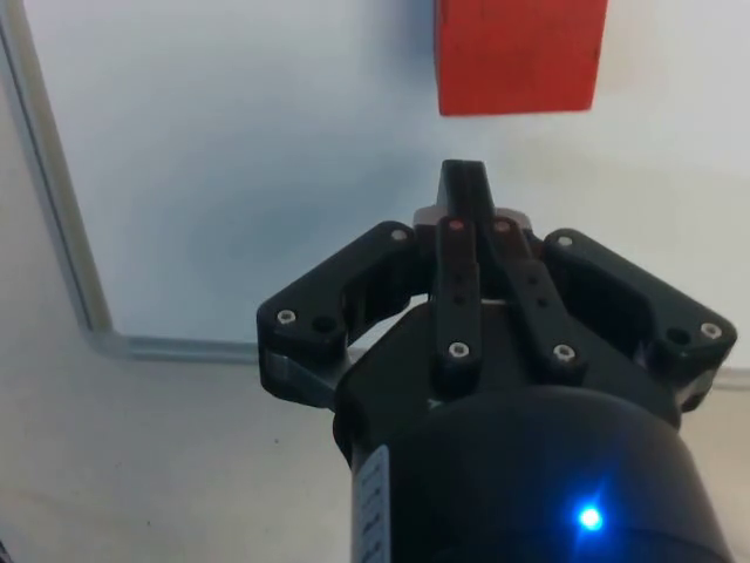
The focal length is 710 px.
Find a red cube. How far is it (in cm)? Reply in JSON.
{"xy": [519, 55], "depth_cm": 22.1}
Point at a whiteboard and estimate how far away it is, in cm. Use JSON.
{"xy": [233, 142], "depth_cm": 30.1}
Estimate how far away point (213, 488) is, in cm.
49.9
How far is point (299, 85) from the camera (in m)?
0.28
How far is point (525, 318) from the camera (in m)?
0.15
